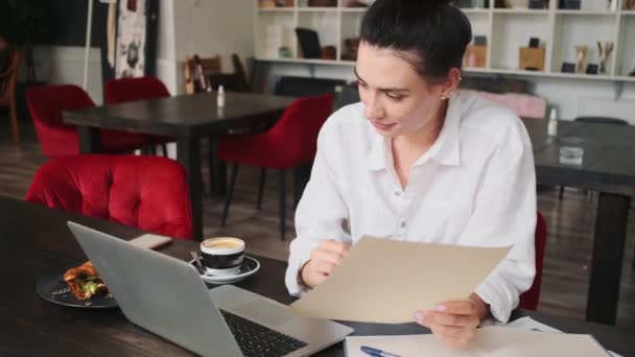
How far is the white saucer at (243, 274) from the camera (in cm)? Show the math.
Edge pixels: (192, 267), (259, 262)
True size: about 13.2 cm
Apparent size = sqrt((259 - 192)^2 + (267 - 262)^2) = 67 px
Focal length: about 680 px
Depth = focal length * true size / apparent size = 680 * 13.2 / 67 = 134.0 cm
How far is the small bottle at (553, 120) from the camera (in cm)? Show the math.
Edge pixels: (553, 106), (551, 137)
True size: about 14.5 cm
Apparent size = sqrt((553 - 551)^2 + (137 - 106)^2) = 31 px
Depth = focal length * true size / apparent size = 680 * 14.5 / 31 = 318.1 cm
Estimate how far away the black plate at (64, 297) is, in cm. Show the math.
Edge pixels: (41, 279), (115, 307)
True size: about 14.7 cm
Apparent size = sqrt((115 - 41)^2 + (307 - 279)^2) = 79 px
Depth = focal length * true size / apparent size = 680 * 14.7 / 79 = 126.5 cm
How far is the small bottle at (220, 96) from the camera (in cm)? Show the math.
Edge pixels: (220, 84), (220, 107)
True size: about 14.3 cm
Apparent size = 107 - 84 = 23 px
Depth = focal length * true size / apparent size = 680 * 14.3 / 23 = 422.8 cm
